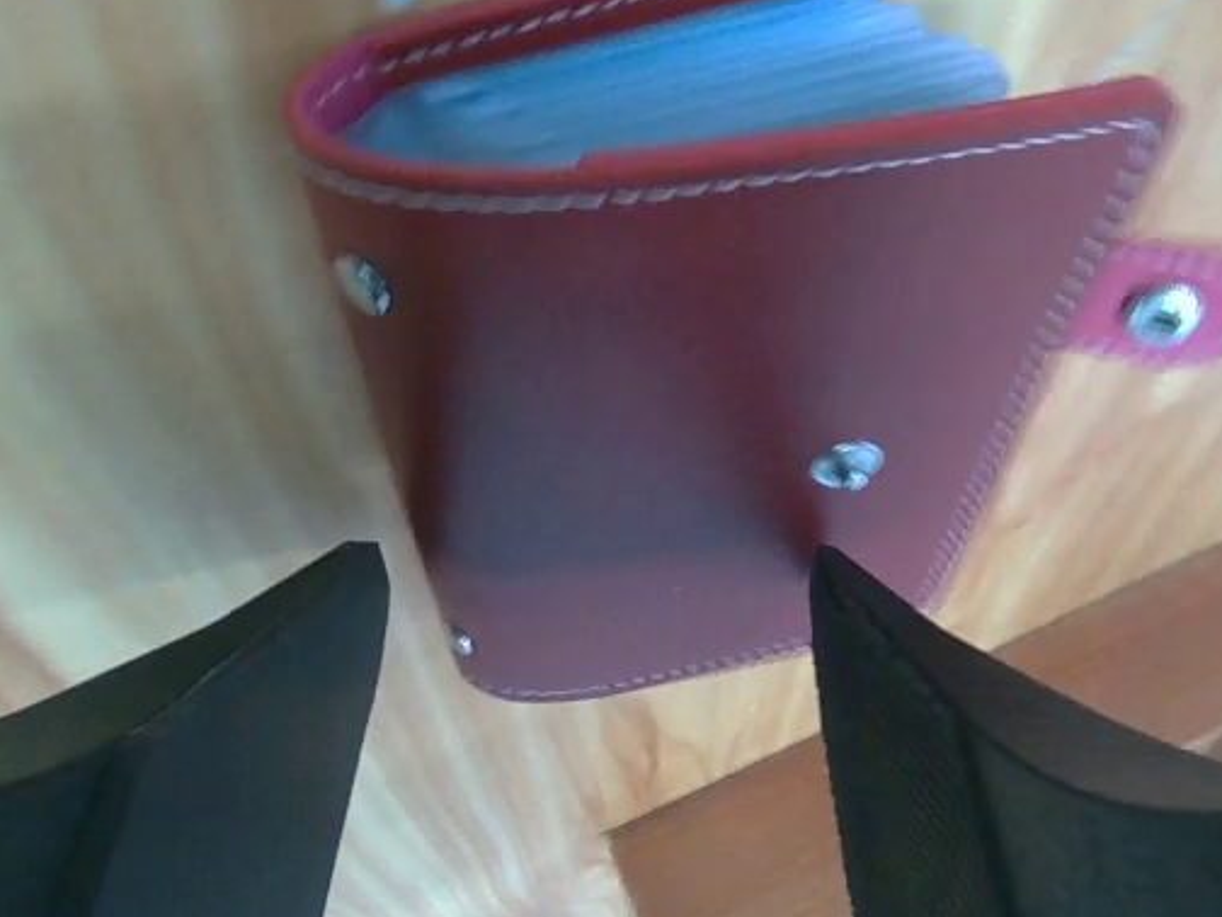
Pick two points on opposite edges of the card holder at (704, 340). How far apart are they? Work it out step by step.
Real size ≈ 7.9 cm
Edges: (374, 405), (1153, 167)
Size in pixels = √((1153 - 374)² + (405 - 167)²) = 815 px
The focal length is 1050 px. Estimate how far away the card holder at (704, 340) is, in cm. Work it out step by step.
Distance from the camera = focal length × real size / size in pixels = 1050 × 7.9 / 815 = 10.2 cm
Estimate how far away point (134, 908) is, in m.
0.071
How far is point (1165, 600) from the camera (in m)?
0.327
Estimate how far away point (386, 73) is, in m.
0.102
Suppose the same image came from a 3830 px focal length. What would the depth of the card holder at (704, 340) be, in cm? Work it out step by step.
Distance from the camera = focal length × real size / size in pixels = 3830 × 7.9 / 815 = 37.1 cm
